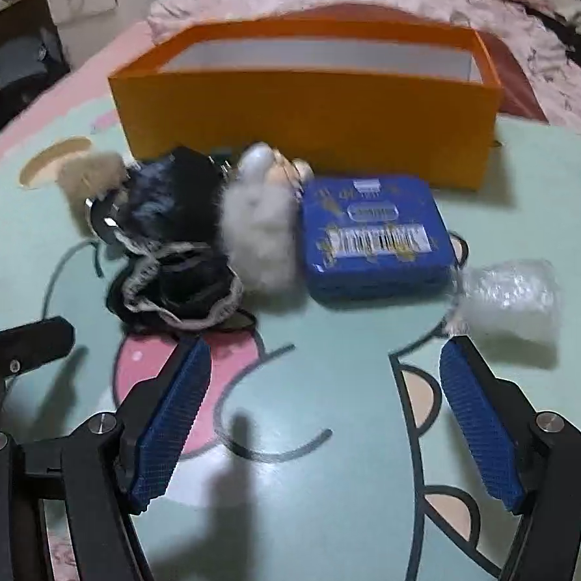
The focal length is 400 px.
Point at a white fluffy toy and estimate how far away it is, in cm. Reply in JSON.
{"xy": [259, 219], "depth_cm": 15.9}
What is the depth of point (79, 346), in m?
0.155
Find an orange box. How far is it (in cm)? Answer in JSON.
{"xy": [306, 116], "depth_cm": 20.9}
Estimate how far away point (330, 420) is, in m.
0.132
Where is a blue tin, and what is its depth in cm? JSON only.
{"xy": [373, 239], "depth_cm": 16.7}
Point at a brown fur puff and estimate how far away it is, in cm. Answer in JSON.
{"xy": [90, 173], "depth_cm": 20.5}
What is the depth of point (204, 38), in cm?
30.6
